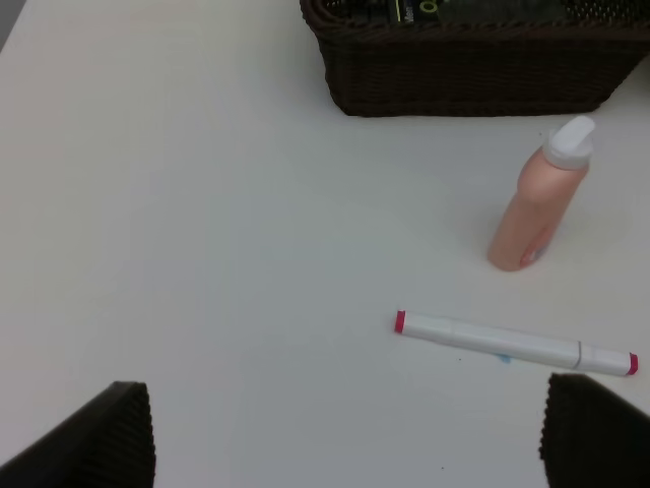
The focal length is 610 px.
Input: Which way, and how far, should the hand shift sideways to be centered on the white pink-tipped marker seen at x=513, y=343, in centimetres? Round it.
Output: 12 cm to the right
